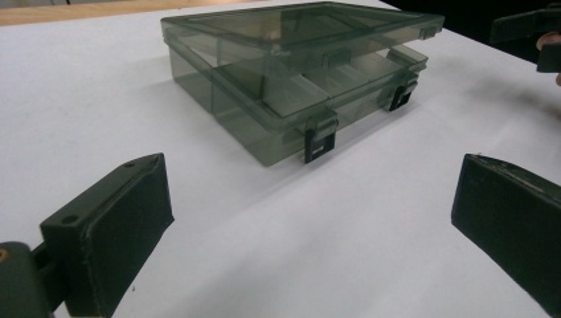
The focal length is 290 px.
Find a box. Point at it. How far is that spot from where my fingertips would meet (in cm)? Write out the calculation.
Where the fingertips would meet: at (305, 164), depth ≈ 11.2 cm
Box: at (345, 76), depth ≈ 22.3 cm
Ahead = object depth − fingertip depth = 22.3 − 11.2 = 11.1 cm
Right of the fingertips ≈ 4.1 cm
Down from the fingertips ≈ -6.6 cm
Distance = √(ahead² + right² + down²) = √(11.1² + 4.1² + (-6.6)²) = 13.5 cm
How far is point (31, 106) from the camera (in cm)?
19.8
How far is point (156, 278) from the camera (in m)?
0.132
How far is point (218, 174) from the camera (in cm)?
18.3
